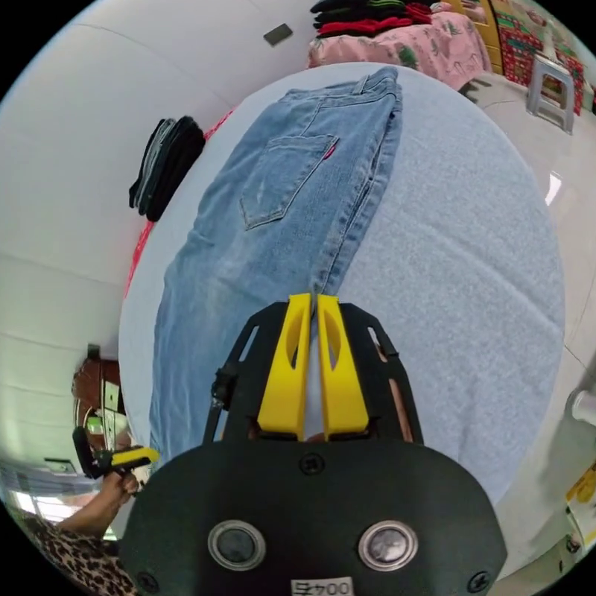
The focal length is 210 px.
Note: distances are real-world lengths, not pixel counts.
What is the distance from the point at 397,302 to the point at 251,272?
187 millimetres

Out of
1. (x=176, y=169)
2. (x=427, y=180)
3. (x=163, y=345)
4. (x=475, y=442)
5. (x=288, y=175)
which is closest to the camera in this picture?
(x=475, y=442)

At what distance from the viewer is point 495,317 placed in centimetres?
12.0

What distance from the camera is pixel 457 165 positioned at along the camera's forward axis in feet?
0.511

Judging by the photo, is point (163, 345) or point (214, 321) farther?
point (163, 345)

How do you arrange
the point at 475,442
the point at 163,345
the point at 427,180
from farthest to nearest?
the point at 163,345, the point at 427,180, the point at 475,442

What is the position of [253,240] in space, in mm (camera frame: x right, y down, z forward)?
(-63, -81, 287)

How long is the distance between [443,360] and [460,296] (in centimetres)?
5.5

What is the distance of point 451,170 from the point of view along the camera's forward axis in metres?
0.159

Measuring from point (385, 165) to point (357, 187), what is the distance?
4.3cm

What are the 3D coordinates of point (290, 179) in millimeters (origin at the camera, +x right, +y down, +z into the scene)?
(-12, -164, 264)

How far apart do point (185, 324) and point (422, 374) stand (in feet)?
1.272

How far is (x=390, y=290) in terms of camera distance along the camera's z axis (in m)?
0.179

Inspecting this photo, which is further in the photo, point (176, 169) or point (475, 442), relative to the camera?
point (176, 169)

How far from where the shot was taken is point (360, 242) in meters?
0.204

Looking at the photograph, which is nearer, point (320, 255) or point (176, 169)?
point (320, 255)

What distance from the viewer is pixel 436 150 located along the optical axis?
0.170 m

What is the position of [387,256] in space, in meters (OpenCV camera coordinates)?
(0.085, -0.040, 0.187)

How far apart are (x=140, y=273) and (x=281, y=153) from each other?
799 mm

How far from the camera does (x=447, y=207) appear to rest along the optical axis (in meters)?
0.158

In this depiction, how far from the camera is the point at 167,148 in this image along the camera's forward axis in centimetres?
54.7

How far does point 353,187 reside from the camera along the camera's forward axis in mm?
210

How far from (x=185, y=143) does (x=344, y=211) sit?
753 mm
